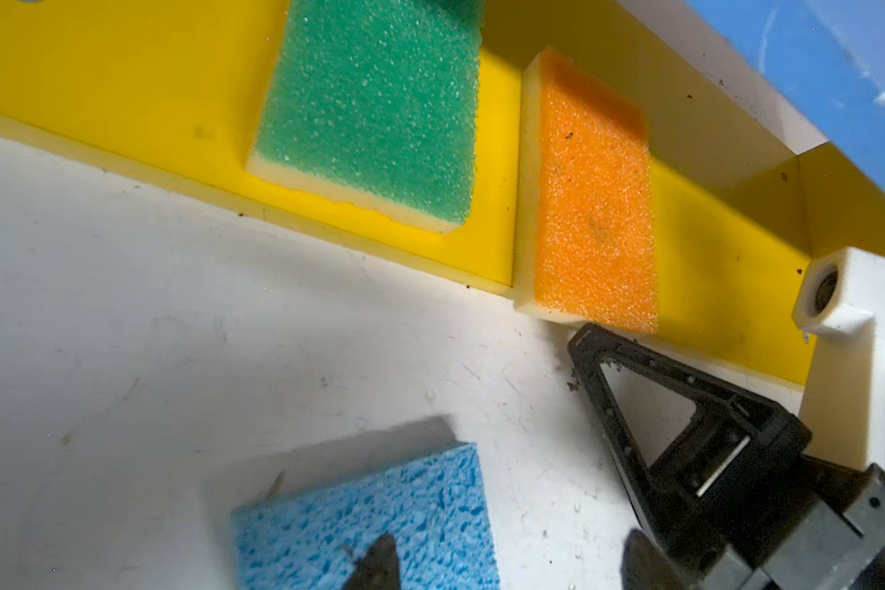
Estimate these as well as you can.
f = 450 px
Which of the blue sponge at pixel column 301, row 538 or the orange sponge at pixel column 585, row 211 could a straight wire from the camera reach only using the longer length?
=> the orange sponge
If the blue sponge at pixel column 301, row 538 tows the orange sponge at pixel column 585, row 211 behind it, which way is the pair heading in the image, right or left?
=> left
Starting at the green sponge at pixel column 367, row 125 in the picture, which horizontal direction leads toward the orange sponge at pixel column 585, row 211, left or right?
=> right
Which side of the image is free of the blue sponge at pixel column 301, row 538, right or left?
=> right
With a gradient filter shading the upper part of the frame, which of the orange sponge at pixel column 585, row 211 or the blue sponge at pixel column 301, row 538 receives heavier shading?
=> the orange sponge
